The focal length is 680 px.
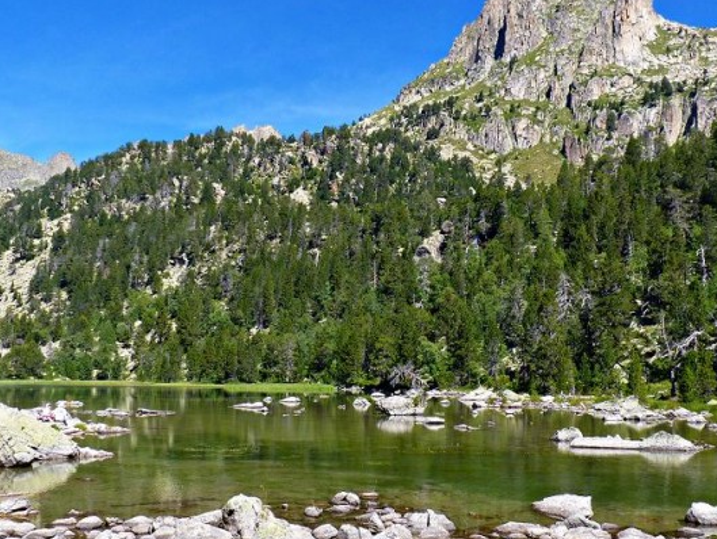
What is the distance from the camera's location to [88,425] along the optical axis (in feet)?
224

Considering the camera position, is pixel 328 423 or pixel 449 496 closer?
pixel 449 496

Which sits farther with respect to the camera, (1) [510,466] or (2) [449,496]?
(1) [510,466]

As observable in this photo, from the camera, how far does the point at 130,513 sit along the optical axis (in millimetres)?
32726

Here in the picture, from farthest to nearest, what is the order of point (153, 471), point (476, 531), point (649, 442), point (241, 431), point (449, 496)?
point (241, 431) > point (649, 442) > point (153, 471) > point (449, 496) > point (476, 531)

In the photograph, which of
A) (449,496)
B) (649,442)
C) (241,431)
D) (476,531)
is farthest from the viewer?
(241,431)

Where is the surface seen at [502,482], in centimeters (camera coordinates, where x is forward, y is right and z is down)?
(4021, 878, 1304)

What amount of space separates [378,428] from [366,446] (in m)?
15.5

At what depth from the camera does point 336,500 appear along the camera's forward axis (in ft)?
113

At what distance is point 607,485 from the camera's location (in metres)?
38.7

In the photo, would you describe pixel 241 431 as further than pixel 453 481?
Yes

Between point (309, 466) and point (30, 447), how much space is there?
20.0 metres

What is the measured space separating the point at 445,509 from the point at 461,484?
7050mm

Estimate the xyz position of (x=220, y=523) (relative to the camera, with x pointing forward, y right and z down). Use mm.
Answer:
(29366, -5964, 11074)

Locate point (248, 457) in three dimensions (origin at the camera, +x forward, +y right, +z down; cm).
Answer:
(5092, -819, 1418)

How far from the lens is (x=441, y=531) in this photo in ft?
92.6

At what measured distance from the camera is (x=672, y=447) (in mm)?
53098

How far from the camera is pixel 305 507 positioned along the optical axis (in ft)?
110

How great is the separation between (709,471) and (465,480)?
16.8 m

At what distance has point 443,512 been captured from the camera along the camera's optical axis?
32.5 metres

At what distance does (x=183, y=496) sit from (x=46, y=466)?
52.3 ft

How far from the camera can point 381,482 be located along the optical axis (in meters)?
40.5

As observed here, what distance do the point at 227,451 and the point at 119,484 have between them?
560 inches
